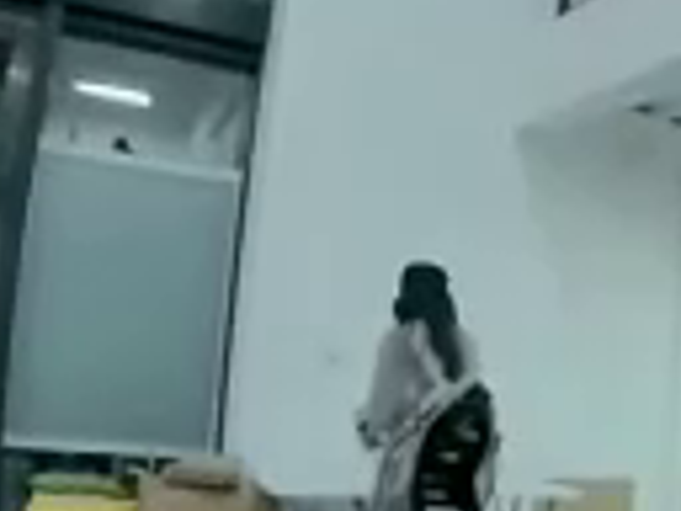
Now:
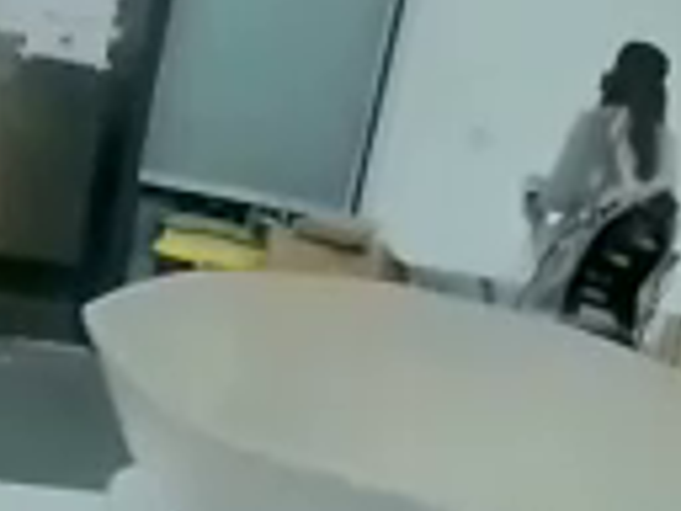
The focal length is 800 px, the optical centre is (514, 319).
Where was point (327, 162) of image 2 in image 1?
[181, 404]
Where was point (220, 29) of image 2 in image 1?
[67, 288]
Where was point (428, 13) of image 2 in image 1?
[265, 251]
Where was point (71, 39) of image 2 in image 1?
out of view
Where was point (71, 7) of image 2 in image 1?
out of view
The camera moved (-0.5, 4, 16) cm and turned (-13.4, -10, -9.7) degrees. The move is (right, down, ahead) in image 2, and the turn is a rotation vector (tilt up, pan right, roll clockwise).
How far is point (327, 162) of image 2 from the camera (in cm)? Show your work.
In image 1: (181, 404)
Lens distortion: too large to triangulate
Depth ≈ 312.9 cm
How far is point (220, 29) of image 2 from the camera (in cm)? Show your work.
In image 1: (67, 288)
Lens distortion: too large to triangulate
Depth ≈ 287.2 cm
